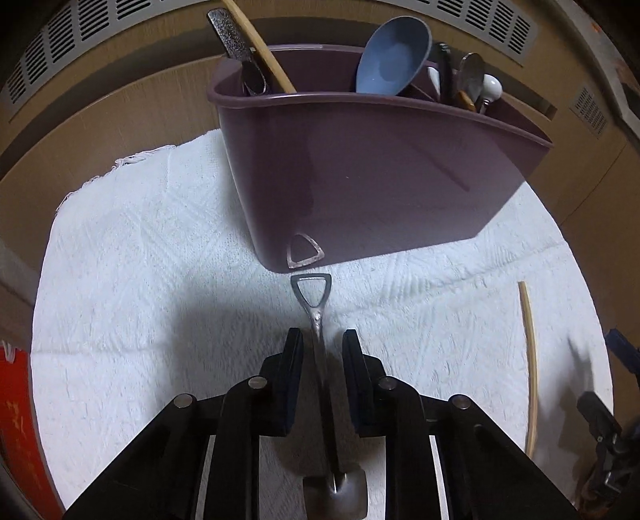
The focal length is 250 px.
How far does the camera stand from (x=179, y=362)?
4.46 inches

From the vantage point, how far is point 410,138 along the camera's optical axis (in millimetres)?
71

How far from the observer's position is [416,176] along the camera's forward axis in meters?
0.091

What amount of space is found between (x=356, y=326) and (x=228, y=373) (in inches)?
2.94

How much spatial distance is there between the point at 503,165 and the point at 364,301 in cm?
11.1

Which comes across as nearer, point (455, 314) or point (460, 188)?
point (460, 188)

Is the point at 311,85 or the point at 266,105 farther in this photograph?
the point at 311,85

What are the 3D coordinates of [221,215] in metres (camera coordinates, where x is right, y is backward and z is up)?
(-0.070, -0.158, 0.038)

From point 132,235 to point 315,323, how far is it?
15.1 centimetres

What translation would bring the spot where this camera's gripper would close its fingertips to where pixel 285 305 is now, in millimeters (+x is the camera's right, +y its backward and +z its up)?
(-20, -5, 15)

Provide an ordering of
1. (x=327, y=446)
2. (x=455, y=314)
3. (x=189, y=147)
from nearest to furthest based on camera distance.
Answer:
(x=327, y=446) → (x=455, y=314) → (x=189, y=147)

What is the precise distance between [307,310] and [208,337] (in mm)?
58

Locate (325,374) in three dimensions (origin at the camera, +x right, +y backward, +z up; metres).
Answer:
(0.002, -0.120, -0.054)

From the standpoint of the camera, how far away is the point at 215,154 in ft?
0.599

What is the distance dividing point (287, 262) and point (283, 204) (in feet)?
0.156

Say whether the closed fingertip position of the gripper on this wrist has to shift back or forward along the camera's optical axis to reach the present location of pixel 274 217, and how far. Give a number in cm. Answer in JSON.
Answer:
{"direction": "back", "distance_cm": 3.3}

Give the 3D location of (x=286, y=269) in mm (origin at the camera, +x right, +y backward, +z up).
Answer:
(-20, -139, 1)

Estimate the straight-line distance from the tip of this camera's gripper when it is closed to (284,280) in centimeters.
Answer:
3.8

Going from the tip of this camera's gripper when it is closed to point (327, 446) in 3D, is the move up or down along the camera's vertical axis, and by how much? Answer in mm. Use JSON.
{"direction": "down", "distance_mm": 55}

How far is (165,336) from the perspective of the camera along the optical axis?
0.389ft

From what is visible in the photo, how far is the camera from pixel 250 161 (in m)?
0.070

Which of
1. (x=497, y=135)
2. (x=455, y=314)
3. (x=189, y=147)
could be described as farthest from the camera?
(x=189, y=147)

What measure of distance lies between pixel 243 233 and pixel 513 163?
0.168m

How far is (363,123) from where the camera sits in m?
0.063

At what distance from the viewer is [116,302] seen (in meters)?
0.122

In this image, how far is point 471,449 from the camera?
0.044 m
